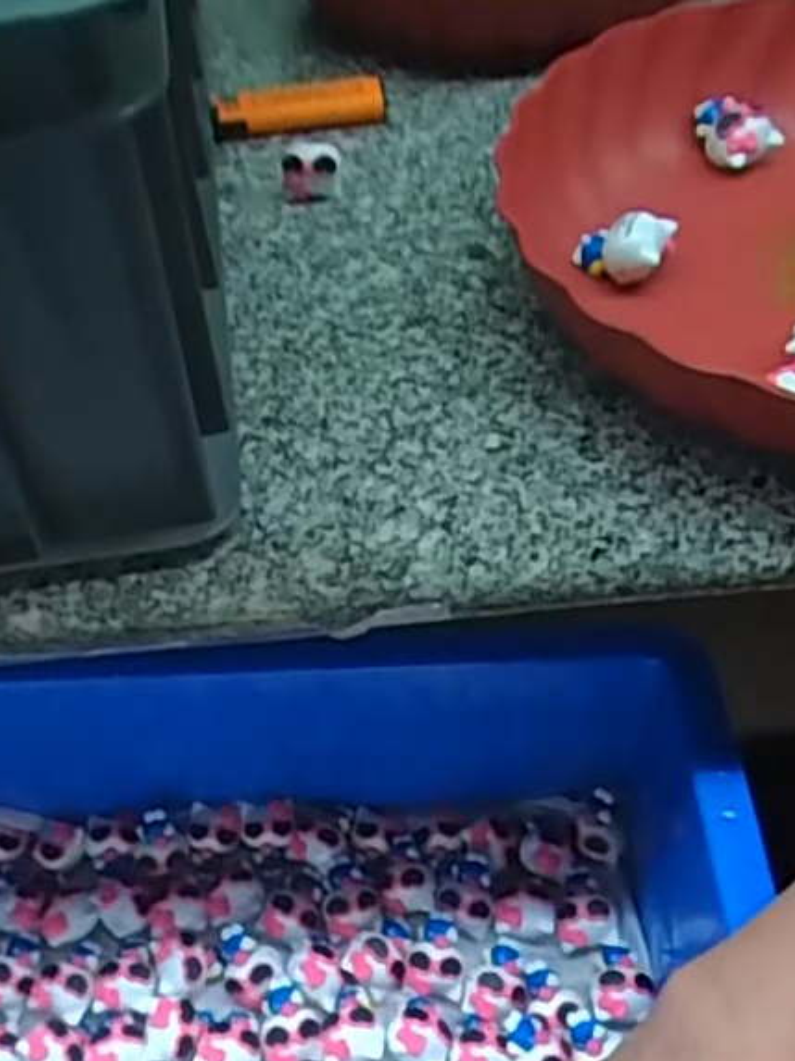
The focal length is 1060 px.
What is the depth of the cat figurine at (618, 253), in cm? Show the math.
Edge pixels: (574, 248), (668, 248)
Real span ≈ 3.3 cm
Apparent span = 668 − 574 = 94 px
Depth = focal length × real span ÷ apparent span = 1060 × 3.3 ÷ 94 = 37.2 cm
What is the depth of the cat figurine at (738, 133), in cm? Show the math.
Edge pixels: (694, 134), (784, 135)
Real span ≈ 3.5 cm
Apparent span = √((784 − 694)² + (135 − 134)²) = 90 px
Depth = focal length × real span ÷ apparent span = 1060 × 3.5 ÷ 90 = 41.2 cm
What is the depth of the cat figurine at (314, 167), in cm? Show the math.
Edge pixels: (307, 140), (307, 202)
Real span ≈ 2.6 cm
Apparent span = 202 − 140 = 62 px
Depth = focal length × real span ÷ apparent span = 1060 × 2.6 ÷ 62 = 44.5 cm
